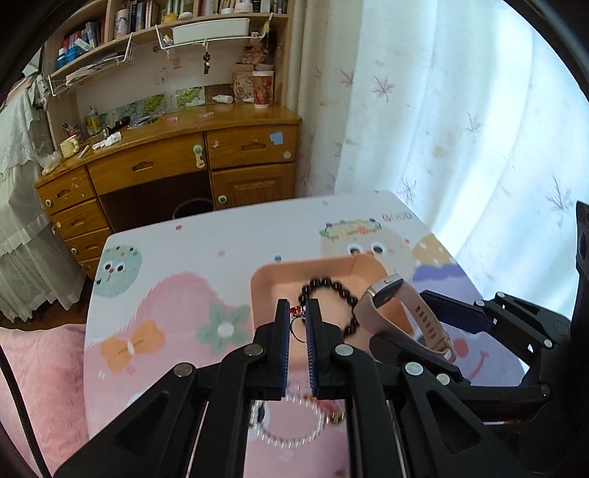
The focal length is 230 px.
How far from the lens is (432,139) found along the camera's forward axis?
0.343 m

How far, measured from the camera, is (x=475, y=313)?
10.6 centimetres

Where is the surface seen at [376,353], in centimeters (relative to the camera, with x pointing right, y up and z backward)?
(4.7, -5.9, -11.3)

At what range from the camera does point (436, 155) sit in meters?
0.348

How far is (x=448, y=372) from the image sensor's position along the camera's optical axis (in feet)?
0.242

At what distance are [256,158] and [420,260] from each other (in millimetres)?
663

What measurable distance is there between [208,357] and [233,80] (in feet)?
3.853

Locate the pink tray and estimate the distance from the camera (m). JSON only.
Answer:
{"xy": [265, 283], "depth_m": 0.297}

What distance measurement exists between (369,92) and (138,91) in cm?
116.5

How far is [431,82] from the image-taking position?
285 millimetres

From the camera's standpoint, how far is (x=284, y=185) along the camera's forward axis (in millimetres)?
914

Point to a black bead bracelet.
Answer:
(334, 285)

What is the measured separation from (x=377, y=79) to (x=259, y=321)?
530mm

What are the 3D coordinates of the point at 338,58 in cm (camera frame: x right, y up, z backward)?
(11.8, 49.9, -42.5)

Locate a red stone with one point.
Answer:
[296,310]

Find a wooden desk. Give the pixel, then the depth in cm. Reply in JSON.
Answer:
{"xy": [177, 162], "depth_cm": 69.1}

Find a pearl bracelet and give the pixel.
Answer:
[291, 434]

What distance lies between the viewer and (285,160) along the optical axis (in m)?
0.830

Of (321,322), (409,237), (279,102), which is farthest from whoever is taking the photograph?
(279,102)

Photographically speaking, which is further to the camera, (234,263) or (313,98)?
(313,98)

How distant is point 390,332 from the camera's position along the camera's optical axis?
10.9 cm

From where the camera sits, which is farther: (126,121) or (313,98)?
(126,121)
